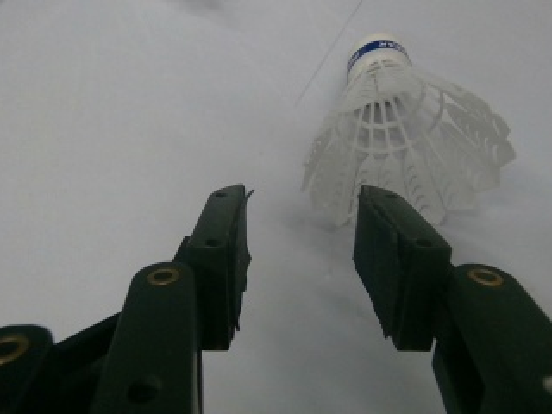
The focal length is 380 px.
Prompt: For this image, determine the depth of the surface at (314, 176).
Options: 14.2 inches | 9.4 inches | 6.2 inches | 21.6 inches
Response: 6.2 inches

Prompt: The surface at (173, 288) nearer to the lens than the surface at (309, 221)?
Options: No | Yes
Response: Yes

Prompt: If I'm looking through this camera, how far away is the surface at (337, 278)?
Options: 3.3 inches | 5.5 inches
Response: 5.5 inches

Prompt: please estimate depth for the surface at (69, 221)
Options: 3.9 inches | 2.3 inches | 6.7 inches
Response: 6.7 inches

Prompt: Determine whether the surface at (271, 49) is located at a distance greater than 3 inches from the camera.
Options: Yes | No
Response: Yes

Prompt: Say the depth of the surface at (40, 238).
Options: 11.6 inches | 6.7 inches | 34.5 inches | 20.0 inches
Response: 6.7 inches

